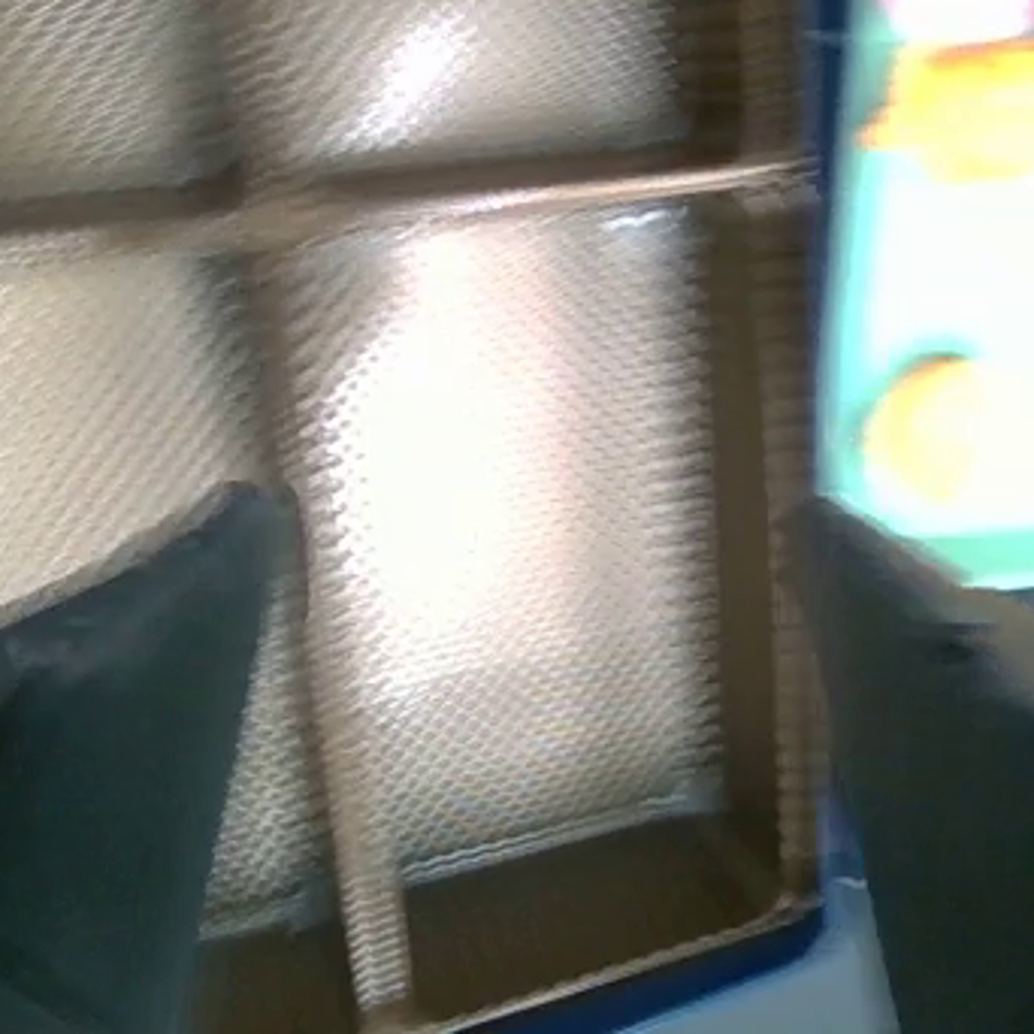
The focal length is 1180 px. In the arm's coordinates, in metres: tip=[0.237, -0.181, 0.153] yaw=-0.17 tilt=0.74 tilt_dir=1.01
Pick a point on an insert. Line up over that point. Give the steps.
Insert: pixel (488, 376)
Where the gripper would land: (363, 343)
Gap right in the picture: about 0.029 m
Gap up in the picture: about -0.009 m
Picture right, in the arm's axes = (cos(yaw), sin(yaw)) = (cos(-0.17), sin(-0.17)) = (0.986, -0.169)
Picture up, in the arm's axes = (-sin(yaw), cos(yaw)) = (0.169, 0.986)
Move = gap right * picture right + gap up * picture up = 0.029 * (0.986, -0.169) + (-0.009) * (0.169, 0.986) = (0.027, -0.014) m
New position = tip + move = (0.237, -0.181) + (0.027, -0.014) = (0.264, -0.195) m
Distance to move = sqrt(0.027^2 + (-0.014)^2) = 0.030 m
Already lined up (within 0.02 m)? 0.030 >= 0.02, so no
